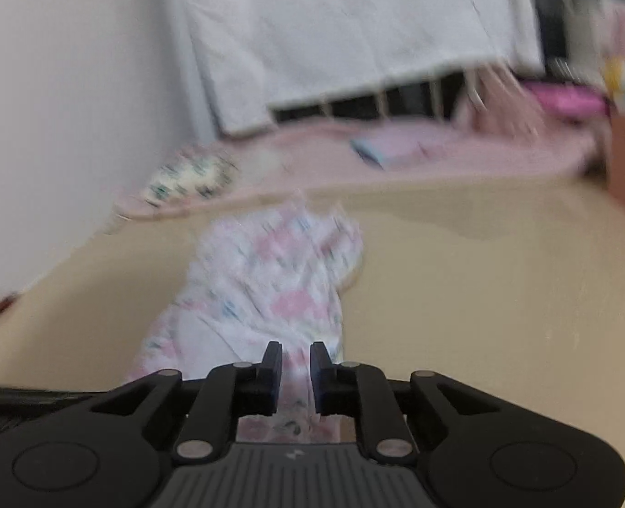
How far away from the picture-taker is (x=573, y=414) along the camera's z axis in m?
0.132

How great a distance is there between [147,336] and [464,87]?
2.385 ft

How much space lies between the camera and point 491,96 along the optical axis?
1.855 feet

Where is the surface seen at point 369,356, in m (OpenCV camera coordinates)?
(0.036, 0.064, 0.206)

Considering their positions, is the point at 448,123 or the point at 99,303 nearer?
the point at 99,303

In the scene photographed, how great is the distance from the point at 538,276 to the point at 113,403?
29.8 centimetres

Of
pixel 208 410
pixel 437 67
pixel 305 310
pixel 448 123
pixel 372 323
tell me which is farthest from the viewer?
pixel 448 123

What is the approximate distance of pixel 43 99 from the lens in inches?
16.27

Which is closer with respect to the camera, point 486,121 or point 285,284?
point 285,284

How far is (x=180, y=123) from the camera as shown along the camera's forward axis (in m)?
0.847

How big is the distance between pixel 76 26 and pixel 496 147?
2.794ft

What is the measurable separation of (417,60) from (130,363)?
680 mm

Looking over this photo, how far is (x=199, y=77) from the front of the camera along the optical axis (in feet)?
2.780

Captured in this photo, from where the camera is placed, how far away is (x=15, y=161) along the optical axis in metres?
0.373

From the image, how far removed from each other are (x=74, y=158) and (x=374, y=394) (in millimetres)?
655

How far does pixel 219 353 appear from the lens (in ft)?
0.531

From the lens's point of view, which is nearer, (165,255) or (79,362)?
(79,362)

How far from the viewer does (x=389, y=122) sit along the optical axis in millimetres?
694

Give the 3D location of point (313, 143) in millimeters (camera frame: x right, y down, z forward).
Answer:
(4, -222, 669)

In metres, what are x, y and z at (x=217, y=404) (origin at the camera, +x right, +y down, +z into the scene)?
(-0.021, 0.034, 0.069)

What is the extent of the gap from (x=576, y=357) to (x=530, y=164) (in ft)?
1.307

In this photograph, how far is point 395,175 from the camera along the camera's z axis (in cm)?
50.6

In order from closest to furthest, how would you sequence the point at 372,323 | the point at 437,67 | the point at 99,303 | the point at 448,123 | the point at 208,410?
the point at 208,410 < the point at 372,323 < the point at 99,303 < the point at 437,67 < the point at 448,123
